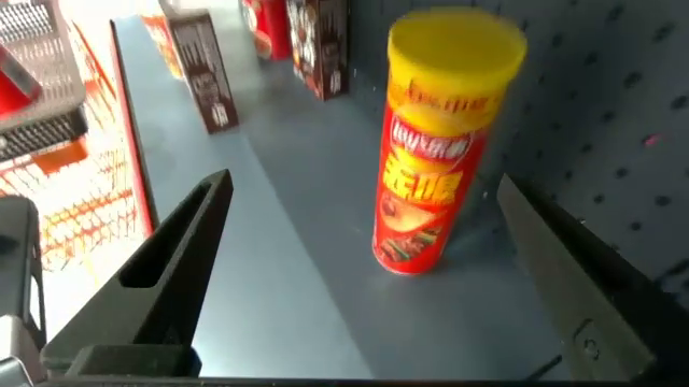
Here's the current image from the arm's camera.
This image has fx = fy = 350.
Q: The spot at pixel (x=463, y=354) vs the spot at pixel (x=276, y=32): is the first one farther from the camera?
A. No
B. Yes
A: A
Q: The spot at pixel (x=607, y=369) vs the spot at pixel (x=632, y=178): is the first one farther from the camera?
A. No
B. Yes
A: A
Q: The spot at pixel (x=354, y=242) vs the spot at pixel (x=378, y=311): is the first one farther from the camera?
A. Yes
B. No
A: A
